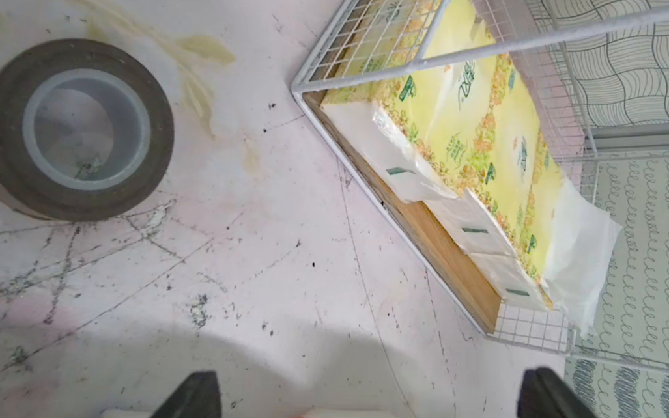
<question>Camera-wise, the point at (200, 335) or the brown tape roll, which is closer?</question>
<answer>the brown tape roll</answer>
